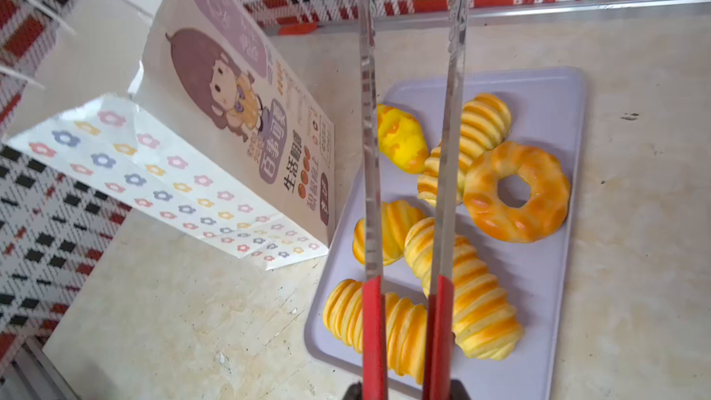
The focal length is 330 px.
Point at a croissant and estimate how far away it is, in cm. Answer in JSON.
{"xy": [486, 326], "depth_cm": 27.4}
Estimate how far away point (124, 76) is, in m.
0.33
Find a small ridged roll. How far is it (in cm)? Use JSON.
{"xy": [399, 214], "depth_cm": 36.1}
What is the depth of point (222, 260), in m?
0.50
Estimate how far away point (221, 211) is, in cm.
31.5
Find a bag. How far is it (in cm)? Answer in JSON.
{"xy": [171, 113], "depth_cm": 22.7}
